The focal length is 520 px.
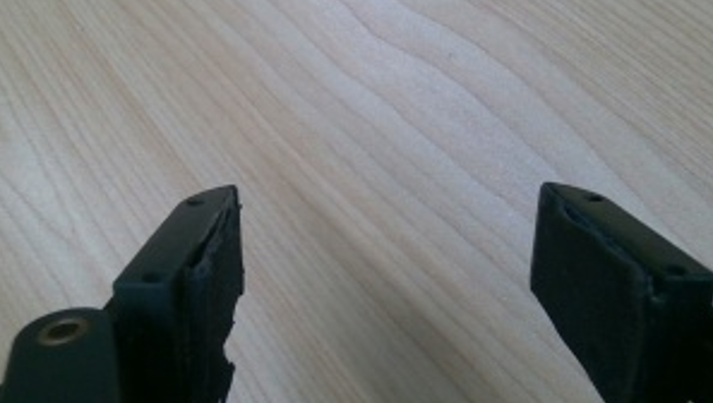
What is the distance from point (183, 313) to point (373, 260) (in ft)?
0.253

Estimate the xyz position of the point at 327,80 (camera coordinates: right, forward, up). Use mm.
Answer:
(-9, 157, 37)

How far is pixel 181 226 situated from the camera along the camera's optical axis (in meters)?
0.082

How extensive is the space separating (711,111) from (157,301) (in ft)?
0.514

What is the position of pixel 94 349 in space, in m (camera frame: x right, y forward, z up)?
(-0.031, 0.061, -0.017)

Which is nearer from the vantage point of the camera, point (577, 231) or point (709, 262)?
point (577, 231)

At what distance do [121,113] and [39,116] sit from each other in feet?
0.085

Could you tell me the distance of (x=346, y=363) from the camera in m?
0.134

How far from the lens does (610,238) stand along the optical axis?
0.078 m

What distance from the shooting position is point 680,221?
0.142m

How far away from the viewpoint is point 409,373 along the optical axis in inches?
5.25

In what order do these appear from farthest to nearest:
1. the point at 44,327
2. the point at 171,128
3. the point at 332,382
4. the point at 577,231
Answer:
the point at 171,128
the point at 332,382
the point at 577,231
the point at 44,327

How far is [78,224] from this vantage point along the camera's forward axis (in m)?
0.147

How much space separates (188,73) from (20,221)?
0.214ft

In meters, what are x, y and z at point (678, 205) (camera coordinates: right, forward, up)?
(0.087, 0.143, -0.001)

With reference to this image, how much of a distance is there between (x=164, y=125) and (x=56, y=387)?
110 mm

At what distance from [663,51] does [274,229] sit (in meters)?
0.126

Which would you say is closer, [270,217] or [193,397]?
[193,397]

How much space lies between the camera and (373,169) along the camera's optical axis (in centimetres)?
14.8

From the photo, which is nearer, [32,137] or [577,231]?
[577,231]

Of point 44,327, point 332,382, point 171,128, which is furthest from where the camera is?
point 171,128

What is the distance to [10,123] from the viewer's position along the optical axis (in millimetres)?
157

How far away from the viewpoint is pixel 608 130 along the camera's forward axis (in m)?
0.149
